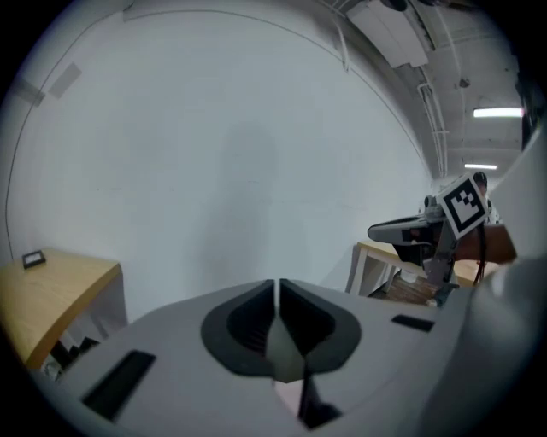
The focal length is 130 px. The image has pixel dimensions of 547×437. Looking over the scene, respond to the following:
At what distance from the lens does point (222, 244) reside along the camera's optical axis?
1.503 ft

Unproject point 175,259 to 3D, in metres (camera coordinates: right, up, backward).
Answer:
(-0.363, -0.156, -0.397)

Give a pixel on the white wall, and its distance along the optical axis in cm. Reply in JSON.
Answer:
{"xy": [213, 154], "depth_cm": 39.2}

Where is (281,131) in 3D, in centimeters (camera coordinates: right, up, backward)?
(3.2, 35.1, -46.5)

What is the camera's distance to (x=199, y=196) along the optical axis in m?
0.401

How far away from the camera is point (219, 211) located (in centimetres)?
43.6

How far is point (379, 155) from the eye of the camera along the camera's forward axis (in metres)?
0.750

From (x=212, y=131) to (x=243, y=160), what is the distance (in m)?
0.154

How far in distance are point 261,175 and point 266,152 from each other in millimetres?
93

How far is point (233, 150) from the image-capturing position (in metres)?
0.416

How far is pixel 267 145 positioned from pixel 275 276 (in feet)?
1.847

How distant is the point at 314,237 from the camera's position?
1.998 feet

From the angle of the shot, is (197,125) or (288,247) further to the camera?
(288,247)

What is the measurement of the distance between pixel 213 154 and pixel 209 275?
17.77 inches

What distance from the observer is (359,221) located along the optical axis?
0.725 m

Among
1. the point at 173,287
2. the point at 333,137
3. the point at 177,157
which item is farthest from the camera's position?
the point at 333,137

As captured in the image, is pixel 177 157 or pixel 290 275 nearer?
pixel 177 157

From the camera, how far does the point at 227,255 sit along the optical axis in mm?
471
